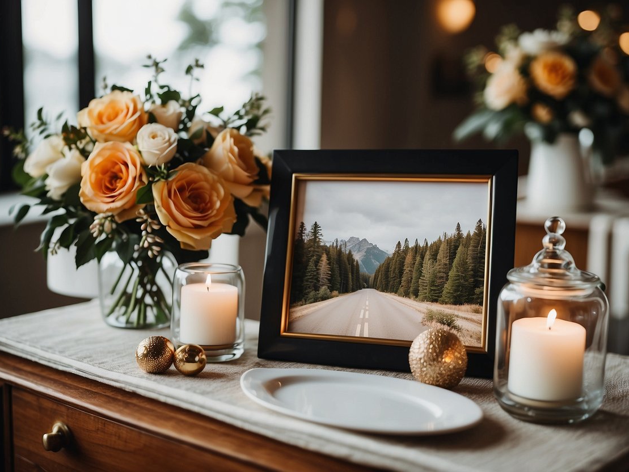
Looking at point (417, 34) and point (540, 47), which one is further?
point (417, 34)

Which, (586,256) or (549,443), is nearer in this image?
(549,443)

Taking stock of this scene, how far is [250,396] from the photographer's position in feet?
2.48

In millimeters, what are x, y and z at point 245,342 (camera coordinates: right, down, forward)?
(-109, 170, 1039)

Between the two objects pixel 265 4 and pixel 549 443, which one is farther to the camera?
pixel 265 4

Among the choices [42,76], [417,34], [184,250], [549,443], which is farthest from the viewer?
[417,34]

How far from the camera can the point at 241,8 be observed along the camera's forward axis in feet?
7.95

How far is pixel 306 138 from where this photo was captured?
247 centimetres

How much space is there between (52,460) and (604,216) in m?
2.05

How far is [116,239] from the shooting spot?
3.40 ft

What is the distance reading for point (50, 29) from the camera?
1866 millimetres

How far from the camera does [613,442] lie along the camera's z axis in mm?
687

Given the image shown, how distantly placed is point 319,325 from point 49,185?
48 centimetres

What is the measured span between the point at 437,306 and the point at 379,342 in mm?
92

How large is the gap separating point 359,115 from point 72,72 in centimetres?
116

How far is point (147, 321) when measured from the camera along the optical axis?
112cm

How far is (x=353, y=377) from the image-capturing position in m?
0.83

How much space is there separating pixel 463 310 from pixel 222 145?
0.43m

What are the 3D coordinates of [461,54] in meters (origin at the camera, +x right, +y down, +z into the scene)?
(0.80, -0.98, 3.53)

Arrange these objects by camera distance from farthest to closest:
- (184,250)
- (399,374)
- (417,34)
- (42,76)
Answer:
(417,34), (42,76), (184,250), (399,374)

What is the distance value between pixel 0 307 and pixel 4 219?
204mm

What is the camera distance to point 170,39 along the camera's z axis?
2216mm

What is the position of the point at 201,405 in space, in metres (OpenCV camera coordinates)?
(-0.13, 0.20, 0.77)
